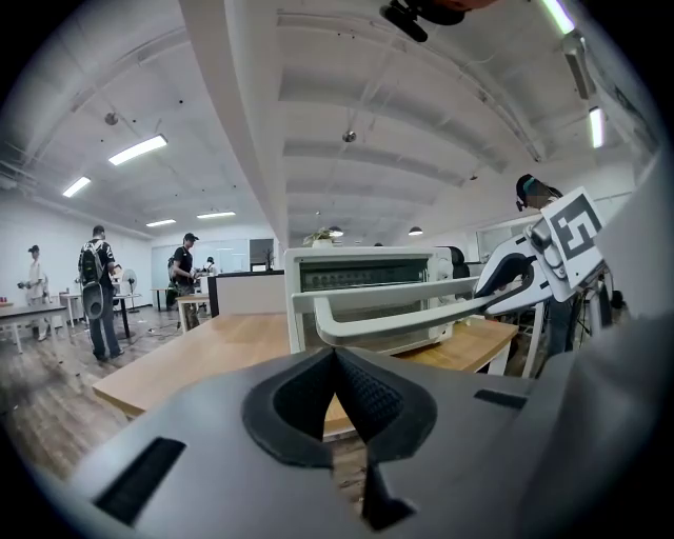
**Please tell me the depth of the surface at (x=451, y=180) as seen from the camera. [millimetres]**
3754 millimetres.

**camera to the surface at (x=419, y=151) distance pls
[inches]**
112.2 inches.

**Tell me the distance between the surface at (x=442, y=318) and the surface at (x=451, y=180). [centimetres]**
573.5 centimetres.

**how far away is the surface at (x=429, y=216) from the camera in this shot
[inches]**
206.2 inches.

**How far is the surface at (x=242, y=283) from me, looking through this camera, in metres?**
0.879 metres.

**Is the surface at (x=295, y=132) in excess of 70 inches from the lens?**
Yes.

